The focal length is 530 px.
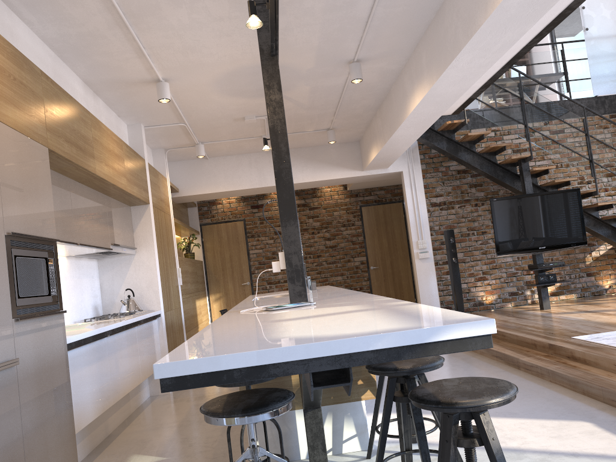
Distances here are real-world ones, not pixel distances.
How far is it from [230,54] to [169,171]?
12.0 feet

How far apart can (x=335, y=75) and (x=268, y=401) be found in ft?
12.4

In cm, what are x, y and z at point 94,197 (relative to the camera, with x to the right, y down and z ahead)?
(-180, -35, 449)

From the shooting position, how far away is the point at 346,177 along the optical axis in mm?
7739

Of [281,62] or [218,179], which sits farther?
[218,179]

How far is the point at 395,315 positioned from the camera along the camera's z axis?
5.43ft

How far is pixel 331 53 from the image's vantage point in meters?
4.49

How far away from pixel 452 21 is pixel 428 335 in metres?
3.06

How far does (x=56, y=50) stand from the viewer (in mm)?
3825

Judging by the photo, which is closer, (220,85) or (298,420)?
(298,420)

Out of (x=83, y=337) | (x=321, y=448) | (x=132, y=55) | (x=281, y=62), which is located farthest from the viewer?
(x=281, y=62)

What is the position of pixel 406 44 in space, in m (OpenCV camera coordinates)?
(0.83, -1.64, 4.48)

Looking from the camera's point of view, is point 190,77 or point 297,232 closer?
point 297,232

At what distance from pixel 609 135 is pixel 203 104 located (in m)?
5.27

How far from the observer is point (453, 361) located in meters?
5.35

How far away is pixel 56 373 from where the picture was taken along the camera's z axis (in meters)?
2.90

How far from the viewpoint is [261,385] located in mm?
3104

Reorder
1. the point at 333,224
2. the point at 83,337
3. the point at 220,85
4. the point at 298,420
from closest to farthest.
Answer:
the point at 298,420 → the point at 83,337 → the point at 220,85 → the point at 333,224

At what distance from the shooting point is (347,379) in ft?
4.41

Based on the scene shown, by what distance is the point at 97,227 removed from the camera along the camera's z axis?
4478mm

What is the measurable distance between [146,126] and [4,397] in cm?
401

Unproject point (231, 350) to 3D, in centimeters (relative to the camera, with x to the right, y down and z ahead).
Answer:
(-19, 27, 131)

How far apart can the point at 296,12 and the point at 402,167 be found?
14.3 ft
